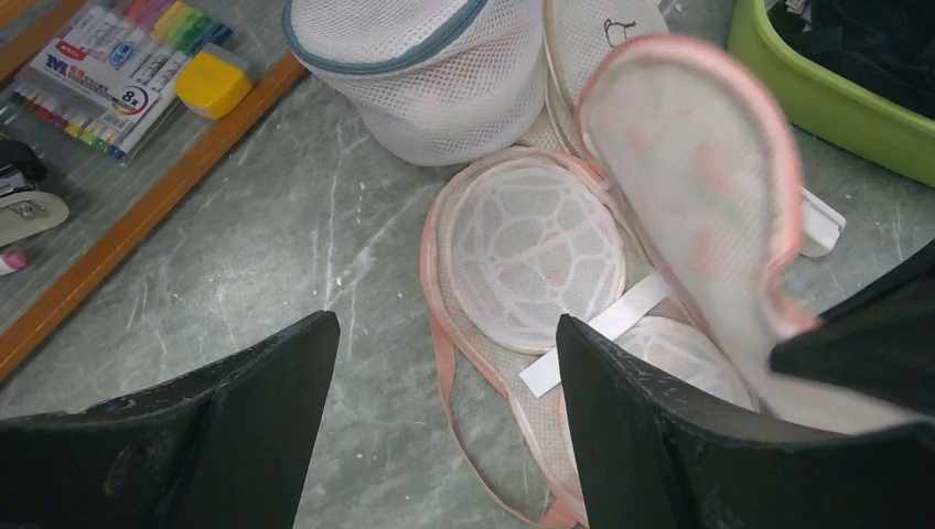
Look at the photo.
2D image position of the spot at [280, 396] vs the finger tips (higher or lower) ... Lower
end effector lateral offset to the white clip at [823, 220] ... Right 30.9 cm
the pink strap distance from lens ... 35.6 cm
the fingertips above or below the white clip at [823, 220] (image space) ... Below
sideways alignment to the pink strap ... Left 1.0 cm
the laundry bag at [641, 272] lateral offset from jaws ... Right 14.7 cm
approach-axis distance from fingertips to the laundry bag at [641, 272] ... 16.2 cm
